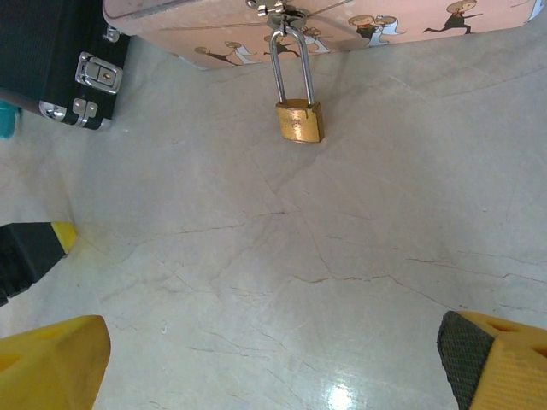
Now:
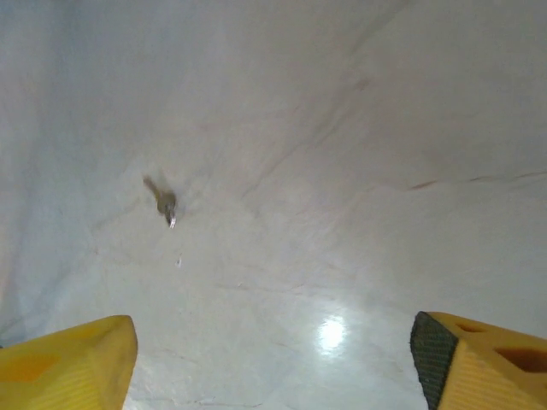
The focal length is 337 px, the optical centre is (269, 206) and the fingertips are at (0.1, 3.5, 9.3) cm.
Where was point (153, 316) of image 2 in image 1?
[143, 373]
